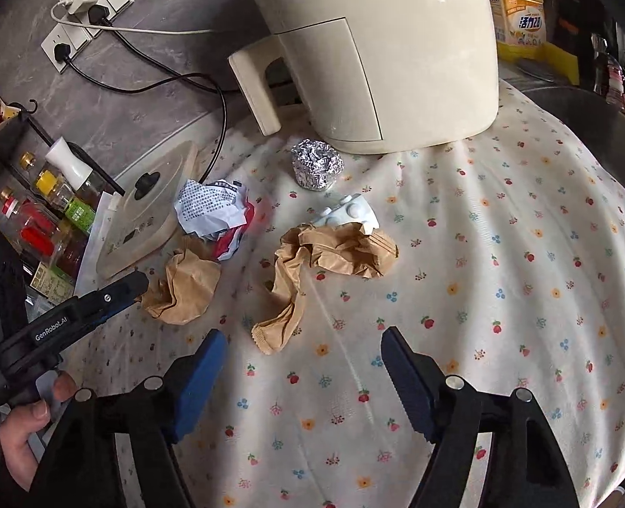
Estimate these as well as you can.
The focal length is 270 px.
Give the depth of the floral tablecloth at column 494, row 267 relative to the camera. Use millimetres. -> about 141 mm
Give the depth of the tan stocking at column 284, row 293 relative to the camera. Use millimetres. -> about 153 mm
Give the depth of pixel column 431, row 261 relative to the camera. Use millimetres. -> about 162 mm
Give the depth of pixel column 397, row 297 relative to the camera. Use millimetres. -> about 159 mm
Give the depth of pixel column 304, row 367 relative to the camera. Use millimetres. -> about 154 mm
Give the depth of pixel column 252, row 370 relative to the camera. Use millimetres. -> about 158 mm
